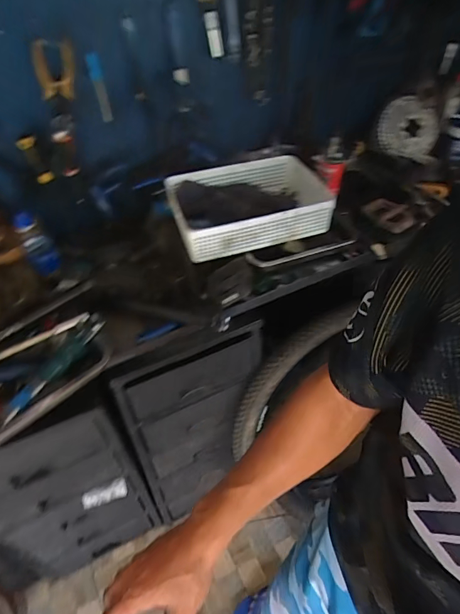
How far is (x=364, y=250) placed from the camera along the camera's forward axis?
0.88 meters

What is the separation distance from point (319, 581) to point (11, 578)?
0.96m

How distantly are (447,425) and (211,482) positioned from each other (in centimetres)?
117.7

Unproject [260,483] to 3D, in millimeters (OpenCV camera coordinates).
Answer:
(33, 192, 430)

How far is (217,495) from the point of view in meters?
0.43

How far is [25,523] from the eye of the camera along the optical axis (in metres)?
0.92

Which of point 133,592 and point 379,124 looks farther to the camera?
point 379,124

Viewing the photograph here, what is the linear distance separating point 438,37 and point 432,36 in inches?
1.07

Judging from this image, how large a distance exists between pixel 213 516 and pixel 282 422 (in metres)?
0.12

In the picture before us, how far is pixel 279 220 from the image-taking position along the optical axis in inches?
32.32

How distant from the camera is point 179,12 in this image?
0.75m

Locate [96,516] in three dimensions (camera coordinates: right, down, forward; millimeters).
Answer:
(-366, 573, 1081)

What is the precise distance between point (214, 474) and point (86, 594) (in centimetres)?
50.7

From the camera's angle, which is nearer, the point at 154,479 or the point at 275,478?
the point at 275,478

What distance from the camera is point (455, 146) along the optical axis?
3.735 ft

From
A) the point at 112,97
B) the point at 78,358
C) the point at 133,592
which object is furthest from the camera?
the point at 112,97

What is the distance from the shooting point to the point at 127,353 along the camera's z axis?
726mm

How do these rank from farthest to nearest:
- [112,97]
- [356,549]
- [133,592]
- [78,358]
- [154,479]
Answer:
[154,479]
[112,97]
[78,358]
[356,549]
[133,592]

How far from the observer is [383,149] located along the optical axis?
1.14 metres

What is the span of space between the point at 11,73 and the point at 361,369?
0.78 m

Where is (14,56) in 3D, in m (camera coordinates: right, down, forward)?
(-0.377, -0.438, 0.699)

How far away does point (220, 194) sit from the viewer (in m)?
0.96

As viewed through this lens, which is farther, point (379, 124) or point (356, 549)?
point (379, 124)
